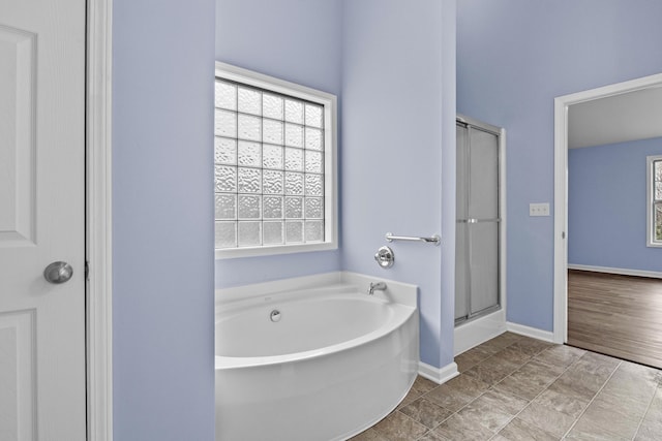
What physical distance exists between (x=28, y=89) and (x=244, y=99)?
1.66 metres

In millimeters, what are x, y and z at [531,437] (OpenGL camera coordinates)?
(932, -1012, -1570)

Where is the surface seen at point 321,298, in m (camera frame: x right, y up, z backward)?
(-0.07, -0.56, -2.42)

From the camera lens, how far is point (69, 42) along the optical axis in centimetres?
88

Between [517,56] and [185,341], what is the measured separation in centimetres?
343

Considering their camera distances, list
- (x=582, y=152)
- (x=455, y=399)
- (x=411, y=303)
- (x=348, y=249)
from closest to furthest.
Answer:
(x=455, y=399) → (x=411, y=303) → (x=348, y=249) → (x=582, y=152)

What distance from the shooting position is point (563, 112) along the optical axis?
8.99ft

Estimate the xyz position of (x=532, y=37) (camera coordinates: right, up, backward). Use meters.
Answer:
(1.74, 1.58, -2.92)

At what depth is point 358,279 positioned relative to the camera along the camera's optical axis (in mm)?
2664

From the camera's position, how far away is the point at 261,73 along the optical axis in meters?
2.36

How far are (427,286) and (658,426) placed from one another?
4.12 feet

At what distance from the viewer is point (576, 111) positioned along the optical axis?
449 centimetres

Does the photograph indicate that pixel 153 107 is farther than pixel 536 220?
No

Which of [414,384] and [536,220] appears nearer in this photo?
[414,384]

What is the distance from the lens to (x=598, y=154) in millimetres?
6094

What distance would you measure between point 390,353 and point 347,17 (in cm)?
261

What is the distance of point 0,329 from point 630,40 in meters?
3.68

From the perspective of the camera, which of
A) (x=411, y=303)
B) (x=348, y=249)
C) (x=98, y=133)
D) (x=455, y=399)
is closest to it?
(x=98, y=133)

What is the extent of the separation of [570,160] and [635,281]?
8.03 ft

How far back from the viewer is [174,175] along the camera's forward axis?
1030mm

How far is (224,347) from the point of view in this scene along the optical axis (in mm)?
2004

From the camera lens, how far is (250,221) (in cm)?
245
